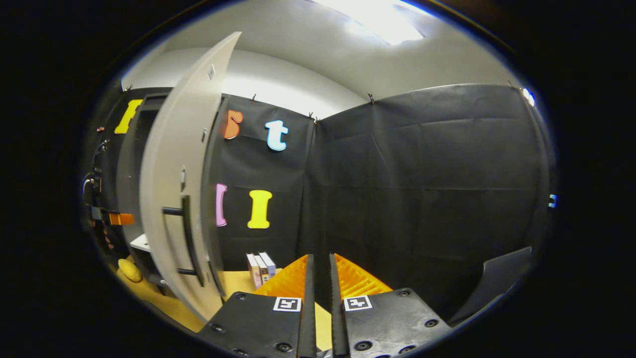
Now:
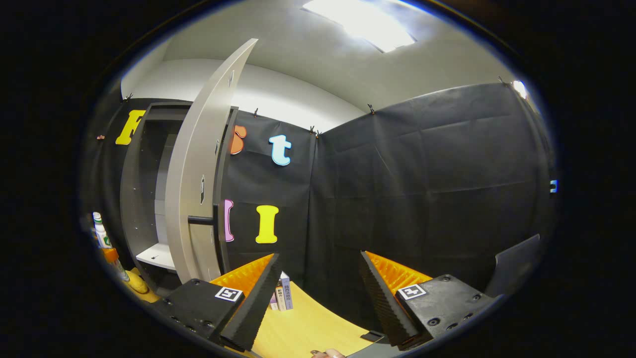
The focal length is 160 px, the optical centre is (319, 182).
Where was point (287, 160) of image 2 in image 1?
[283, 145]
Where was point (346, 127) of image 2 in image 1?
[345, 115]
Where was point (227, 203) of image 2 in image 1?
[220, 187]
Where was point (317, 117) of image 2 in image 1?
[318, 103]
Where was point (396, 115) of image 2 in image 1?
[396, 106]
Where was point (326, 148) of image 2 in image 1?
[324, 135]
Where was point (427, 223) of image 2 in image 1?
[419, 218]
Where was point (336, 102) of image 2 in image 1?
[339, 89]
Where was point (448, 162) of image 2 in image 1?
[446, 158]
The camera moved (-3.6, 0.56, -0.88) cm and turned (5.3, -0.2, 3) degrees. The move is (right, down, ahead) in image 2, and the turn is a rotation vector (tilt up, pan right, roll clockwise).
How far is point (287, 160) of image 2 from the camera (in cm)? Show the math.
Match in image 1: (283, 145)
Lens distortion: too large to triangulate
Estimated depth ≈ 120.0 cm
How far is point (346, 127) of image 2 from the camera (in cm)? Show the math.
Match in image 1: (345, 115)
Lens distortion: too large to triangulate
Estimated depth ≈ 116.9 cm
